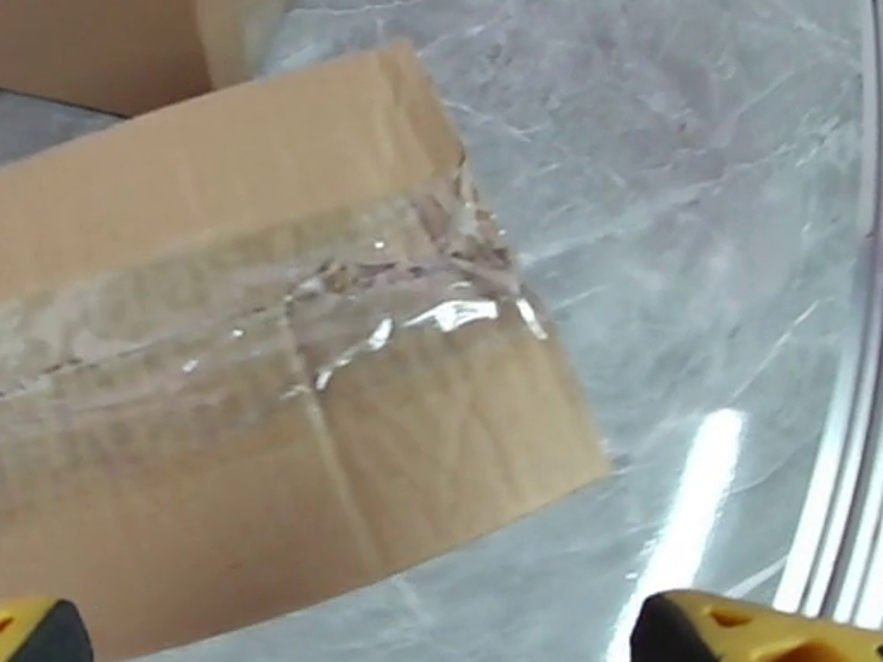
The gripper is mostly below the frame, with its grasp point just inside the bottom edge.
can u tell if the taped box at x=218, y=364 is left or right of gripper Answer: Left.
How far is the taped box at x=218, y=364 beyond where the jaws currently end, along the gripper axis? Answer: 8.0 cm.
